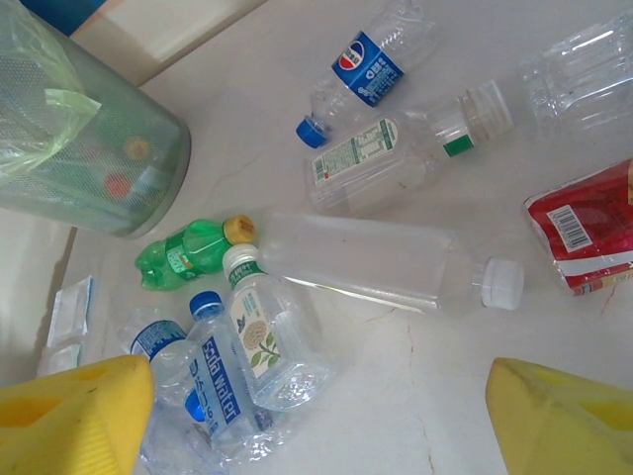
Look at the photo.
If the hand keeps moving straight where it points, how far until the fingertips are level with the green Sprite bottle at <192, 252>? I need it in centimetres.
roughly 28.2 centimetres
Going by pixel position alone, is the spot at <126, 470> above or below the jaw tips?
below
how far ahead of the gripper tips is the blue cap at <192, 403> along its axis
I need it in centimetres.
roughly 17.8 centimetres
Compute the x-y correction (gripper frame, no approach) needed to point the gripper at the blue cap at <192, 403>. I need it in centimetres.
left 11.5 centimetres / down 22.3 centimetres
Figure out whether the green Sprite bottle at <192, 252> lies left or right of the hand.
left
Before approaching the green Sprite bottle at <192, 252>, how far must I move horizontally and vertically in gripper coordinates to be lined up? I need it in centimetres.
left 13.1 centimetres / down 12.2 centimetres
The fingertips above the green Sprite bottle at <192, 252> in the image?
no
